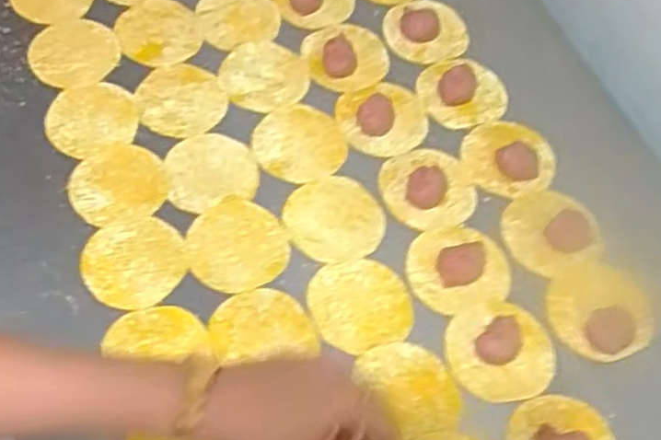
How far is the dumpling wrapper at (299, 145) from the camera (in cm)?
65.1
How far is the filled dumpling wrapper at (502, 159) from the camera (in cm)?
64.6
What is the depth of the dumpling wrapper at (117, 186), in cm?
62.1
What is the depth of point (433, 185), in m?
0.613
